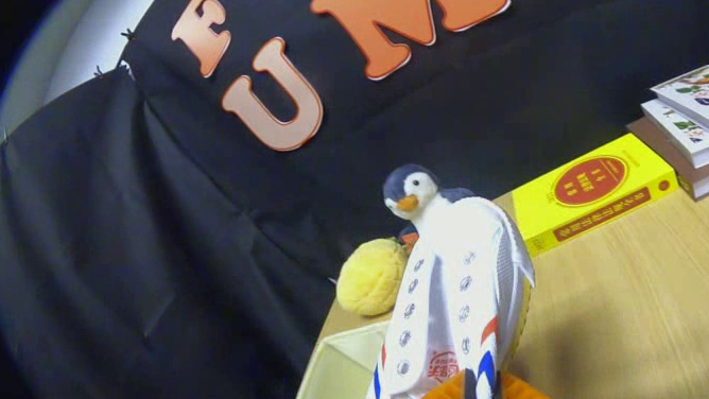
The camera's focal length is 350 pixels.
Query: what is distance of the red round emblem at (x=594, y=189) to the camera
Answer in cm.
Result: Approximately 43.1 cm.
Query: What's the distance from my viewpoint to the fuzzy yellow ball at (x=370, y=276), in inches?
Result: Approximately 24.3 in.
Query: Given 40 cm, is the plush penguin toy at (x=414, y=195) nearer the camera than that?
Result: No.
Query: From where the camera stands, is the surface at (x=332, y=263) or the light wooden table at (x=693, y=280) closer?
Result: The light wooden table at (x=693, y=280).
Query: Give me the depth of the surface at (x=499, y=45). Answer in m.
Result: Approximately 0.617 m.
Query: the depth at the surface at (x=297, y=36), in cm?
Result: Approximately 77.8 cm.
